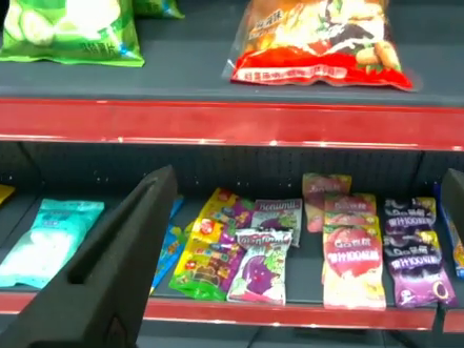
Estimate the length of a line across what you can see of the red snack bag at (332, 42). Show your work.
True span ≈ 15.9 cm
Endpoints: (236, 38), (394, 45)
Span in pixels = √((394 - 236)² + (45 - 38)²) = 158 px
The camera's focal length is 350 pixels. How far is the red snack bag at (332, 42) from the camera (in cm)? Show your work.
Depth = focal length · true span / span in pixels = 350 · 15.9 / 158 = 35.2 cm
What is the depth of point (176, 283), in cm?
63.0
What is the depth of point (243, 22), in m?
0.368
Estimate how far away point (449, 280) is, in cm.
64.8
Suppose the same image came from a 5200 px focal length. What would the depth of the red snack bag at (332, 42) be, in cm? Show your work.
Depth = focal length · true span / span in pixels = 5200 · 15.9 / 158 = 523.3 cm
